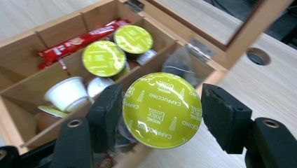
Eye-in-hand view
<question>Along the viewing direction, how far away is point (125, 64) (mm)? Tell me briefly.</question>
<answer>The range from the camera to point (125, 64) is 204mm.</answer>
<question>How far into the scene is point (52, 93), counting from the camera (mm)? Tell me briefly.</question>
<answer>In camera coordinates, point (52, 93) has a depth of 184mm.</answer>
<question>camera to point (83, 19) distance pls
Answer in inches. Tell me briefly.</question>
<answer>From the lens, point (83, 19) is about 9.7in away.</answer>
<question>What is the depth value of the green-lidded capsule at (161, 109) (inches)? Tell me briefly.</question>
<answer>The distance from the camera to the green-lidded capsule at (161, 109) is 3.3in.</answer>
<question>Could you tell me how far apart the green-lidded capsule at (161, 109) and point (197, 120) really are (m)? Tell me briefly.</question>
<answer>The distance from the green-lidded capsule at (161, 109) to point (197, 120) is 0.020m.</answer>
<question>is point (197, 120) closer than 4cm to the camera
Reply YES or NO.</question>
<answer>NO</answer>
